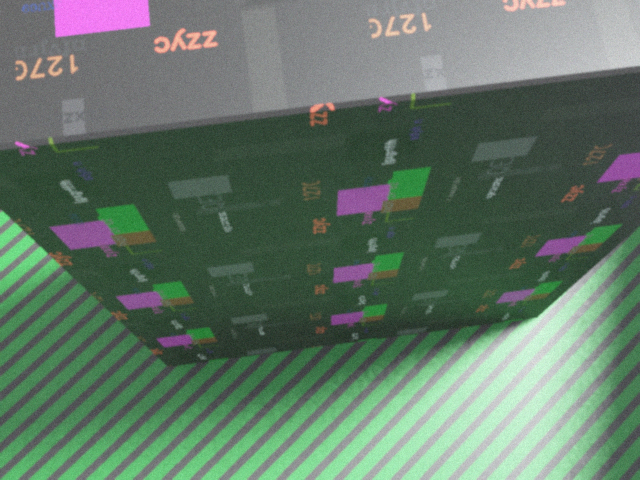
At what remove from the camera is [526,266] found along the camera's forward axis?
0.27 meters

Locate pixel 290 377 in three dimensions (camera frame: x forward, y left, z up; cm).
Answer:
(35.3, 1.2, -5.6)

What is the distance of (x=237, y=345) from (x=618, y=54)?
212mm

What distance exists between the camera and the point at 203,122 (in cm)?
14.5

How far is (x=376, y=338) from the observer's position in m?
0.35

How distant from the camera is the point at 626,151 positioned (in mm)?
185

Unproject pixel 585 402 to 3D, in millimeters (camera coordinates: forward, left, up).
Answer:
(350, -108, -66)

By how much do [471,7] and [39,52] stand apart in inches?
2.98

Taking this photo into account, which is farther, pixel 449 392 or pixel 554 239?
pixel 449 392

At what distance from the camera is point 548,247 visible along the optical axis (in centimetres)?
25.3

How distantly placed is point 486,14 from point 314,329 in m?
0.19

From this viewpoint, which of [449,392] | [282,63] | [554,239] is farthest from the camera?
[449,392]

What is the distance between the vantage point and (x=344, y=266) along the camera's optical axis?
243mm

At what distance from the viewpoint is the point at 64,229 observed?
0.18m

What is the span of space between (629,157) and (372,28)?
2.86 inches

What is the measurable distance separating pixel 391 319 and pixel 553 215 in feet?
0.36

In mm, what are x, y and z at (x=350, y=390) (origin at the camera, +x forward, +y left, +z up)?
(351, -12, -61)

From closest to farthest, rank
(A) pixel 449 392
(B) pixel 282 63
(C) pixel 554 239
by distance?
(B) pixel 282 63
(C) pixel 554 239
(A) pixel 449 392

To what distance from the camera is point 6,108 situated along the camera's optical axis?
0.478 feet

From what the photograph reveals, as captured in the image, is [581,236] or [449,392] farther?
[449,392]

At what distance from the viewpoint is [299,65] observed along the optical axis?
5.83 inches

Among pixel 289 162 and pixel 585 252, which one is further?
pixel 585 252

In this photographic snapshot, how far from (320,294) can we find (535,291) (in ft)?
0.28
